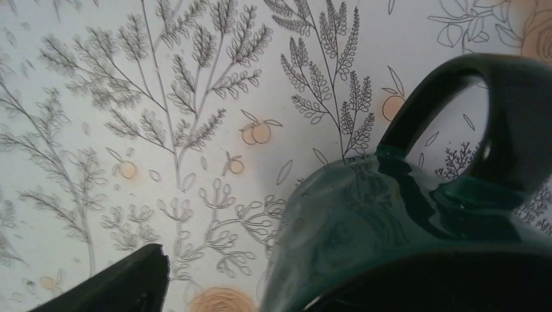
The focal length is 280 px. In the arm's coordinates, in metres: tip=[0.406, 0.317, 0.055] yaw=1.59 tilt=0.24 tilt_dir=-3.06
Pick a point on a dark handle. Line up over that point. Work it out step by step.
Dark handle: at (508, 170)
Going straight down, the gripper lands at: (285, 211)
Offset right in the image ≈ 0.046 m
Offset up in the image ≈ 0.039 m
Image right, in the arm's axes = (cos(yaw), sin(yaw)) = (cos(1.59), sin(1.59)) = (-0.019, 1.000)
Image up, in the arm's axes = (-sin(yaw), cos(yaw)) = (-1.000, -0.019)
Move = offset right × image right + offset up × image up = 0.046 × (-0.019, 1.000) + 0.039 × (-1.000, -0.019) = (-0.040, 0.045) m
New position = tip + move = (0.406, 0.317) + (-0.040, 0.045) = (0.366, 0.362) m
Distance to move = √((-0.040)² + 0.045²) = 0.060 m
Lined up before the move (within 0.02 m)? 0.060 ≥ 0.02, so no
